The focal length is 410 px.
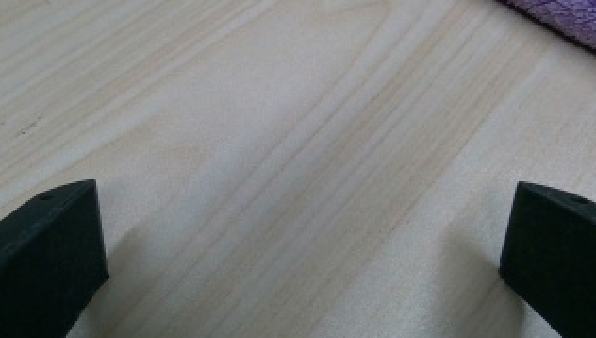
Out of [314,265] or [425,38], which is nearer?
[314,265]

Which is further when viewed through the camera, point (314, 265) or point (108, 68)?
point (108, 68)

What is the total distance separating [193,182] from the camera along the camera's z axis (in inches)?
4.18

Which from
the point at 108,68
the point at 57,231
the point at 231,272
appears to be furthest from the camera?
the point at 108,68

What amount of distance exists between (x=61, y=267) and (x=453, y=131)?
0.103 metres

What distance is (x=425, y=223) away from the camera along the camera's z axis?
10.6 centimetres

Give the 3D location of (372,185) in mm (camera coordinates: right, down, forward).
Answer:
(19, 4, 110)

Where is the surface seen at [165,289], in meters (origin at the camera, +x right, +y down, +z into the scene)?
(-0.031, 0.028, 0.094)

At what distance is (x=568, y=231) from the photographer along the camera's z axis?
7.3 centimetres

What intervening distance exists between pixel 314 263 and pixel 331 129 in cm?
3.8

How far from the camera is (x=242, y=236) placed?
101 mm

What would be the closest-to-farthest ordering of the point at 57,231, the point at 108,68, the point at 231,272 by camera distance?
the point at 57,231, the point at 231,272, the point at 108,68

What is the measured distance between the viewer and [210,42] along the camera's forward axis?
12.8 centimetres

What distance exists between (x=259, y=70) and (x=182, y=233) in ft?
0.179

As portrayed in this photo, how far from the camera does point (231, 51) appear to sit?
12.7cm

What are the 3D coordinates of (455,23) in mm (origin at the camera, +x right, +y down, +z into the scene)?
(51, -48, 139)

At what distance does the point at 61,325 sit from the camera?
0.068 m

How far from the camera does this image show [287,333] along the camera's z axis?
0.302 feet

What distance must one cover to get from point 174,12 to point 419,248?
0.105m

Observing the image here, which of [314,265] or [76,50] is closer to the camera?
[314,265]

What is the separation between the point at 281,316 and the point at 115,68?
0.087 meters

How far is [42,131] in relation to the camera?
0.359 feet

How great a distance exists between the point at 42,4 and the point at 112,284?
0.100 m
